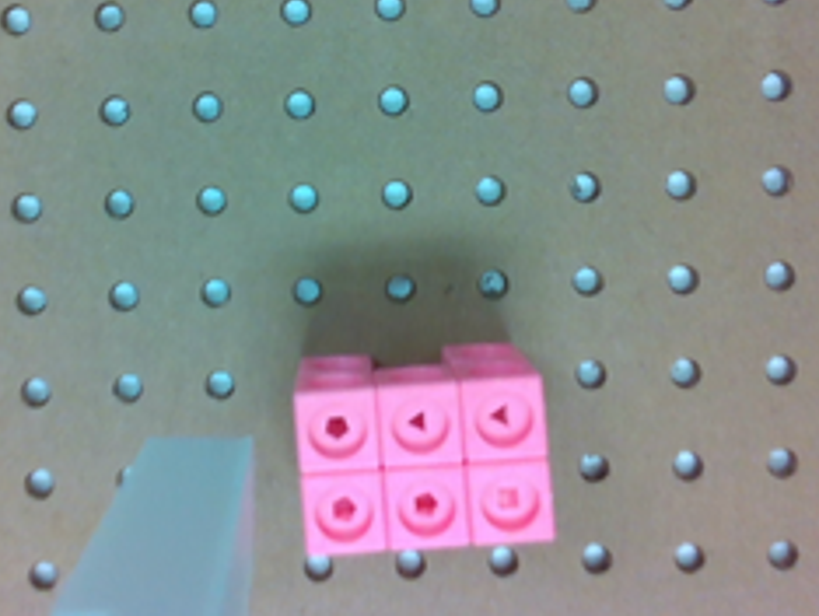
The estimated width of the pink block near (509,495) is 1.9 centimetres.
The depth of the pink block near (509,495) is 25.3 centimetres.
